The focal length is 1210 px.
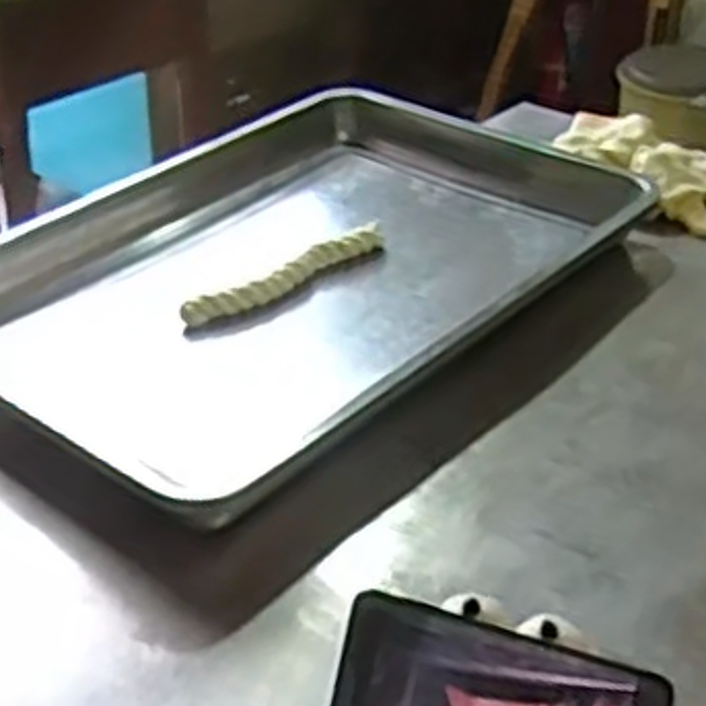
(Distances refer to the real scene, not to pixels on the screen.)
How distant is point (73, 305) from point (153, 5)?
27.79 inches

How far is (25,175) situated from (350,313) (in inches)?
29.29

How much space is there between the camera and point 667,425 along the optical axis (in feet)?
3.033

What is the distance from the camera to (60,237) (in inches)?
44.65

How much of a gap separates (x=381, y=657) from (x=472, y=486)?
0.238 m

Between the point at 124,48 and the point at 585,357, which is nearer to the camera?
the point at 585,357

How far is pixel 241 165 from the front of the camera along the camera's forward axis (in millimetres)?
1306

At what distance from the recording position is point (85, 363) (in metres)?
0.998

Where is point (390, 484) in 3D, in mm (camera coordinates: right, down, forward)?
(27, 95, 893)

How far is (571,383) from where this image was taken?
987mm

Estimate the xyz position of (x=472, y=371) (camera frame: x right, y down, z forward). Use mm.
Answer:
(96, 14, 990)

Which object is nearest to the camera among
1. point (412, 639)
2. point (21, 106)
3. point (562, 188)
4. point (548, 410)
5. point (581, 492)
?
point (412, 639)

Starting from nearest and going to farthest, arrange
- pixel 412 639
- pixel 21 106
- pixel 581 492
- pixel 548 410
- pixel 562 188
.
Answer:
pixel 412 639
pixel 581 492
pixel 548 410
pixel 562 188
pixel 21 106

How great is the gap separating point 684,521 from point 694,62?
184.9 centimetres

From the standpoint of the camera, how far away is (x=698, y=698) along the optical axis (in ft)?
2.328

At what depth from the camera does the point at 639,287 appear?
43.52 inches

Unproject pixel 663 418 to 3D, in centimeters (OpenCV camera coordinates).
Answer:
(23.3, 4.9, 93.2)

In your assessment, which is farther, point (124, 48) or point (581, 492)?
point (124, 48)

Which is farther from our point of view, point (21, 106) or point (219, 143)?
point (21, 106)

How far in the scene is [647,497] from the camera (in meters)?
0.850

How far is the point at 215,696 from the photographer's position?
712 millimetres

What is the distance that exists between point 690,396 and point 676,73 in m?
1.736

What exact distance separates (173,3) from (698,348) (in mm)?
973
